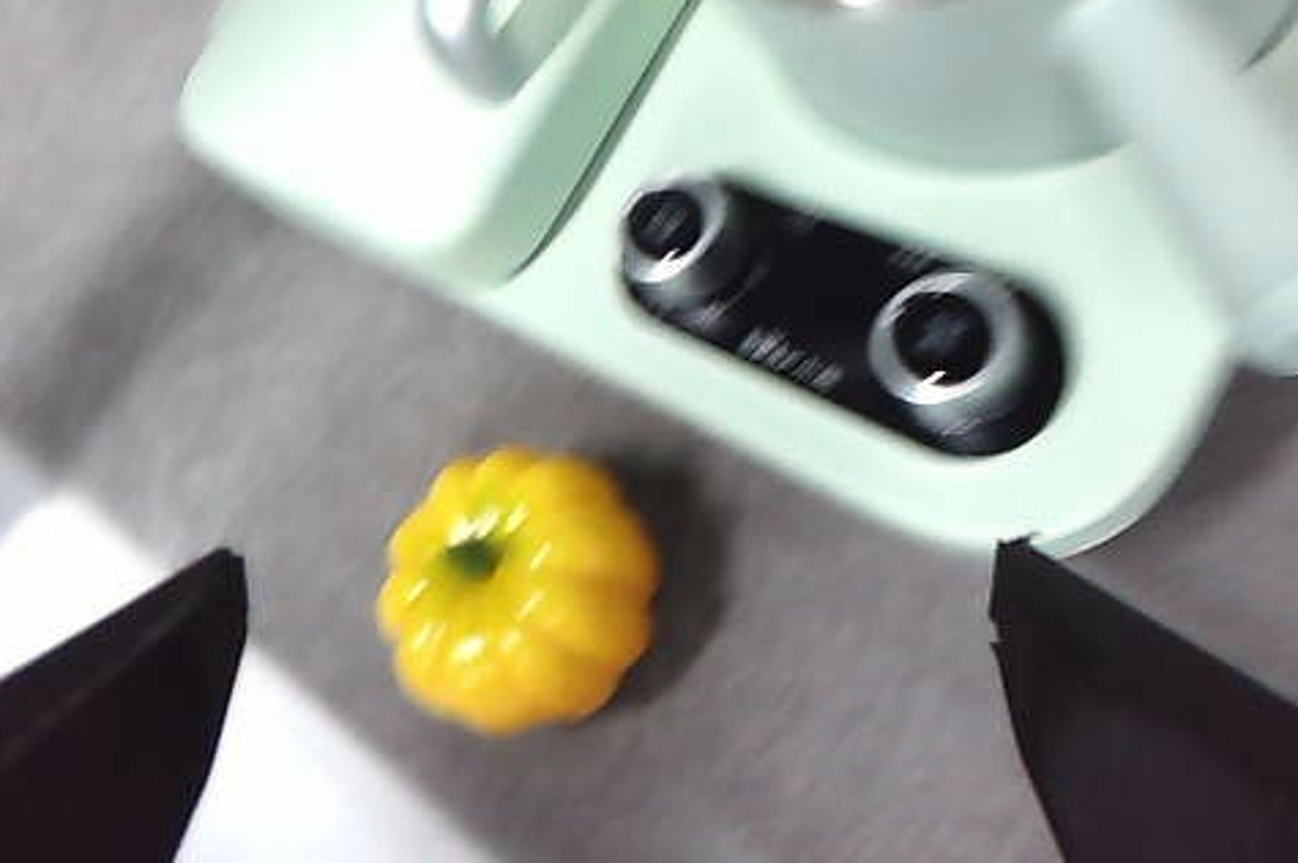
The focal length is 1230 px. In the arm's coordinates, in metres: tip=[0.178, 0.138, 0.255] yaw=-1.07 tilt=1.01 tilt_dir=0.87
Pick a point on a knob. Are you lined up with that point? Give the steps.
Knob: at (952, 348)
Where the gripper would land if it went straight down: (1093, 852)
Error right in the picture ≈ 0.002 m
Error up in the picture ≈ 0.101 m
Picture right, in the arm's axes = (cos(yaw), sin(yaw)) = (cos(-1.07), sin(-1.07)) = (0.480, -0.877)
Picture up, in the arm's axes = (-sin(yaw), cos(yaw)) = (0.877, 0.480)
Move = error right × picture right + error up × picture up = 0.002 × (0.480, -0.877) + 0.101 × (0.877, 0.480) = (0.090, 0.047) m
Target = tip + move = (0.178, 0.138) + (0.090, 0.047) = (0.268, 0.185) m
Length of the move = √(0.090² + 0.047²) = 0.102 m
Lined up (within 0.02 m)? 0.102 ≥ 0.02, so no
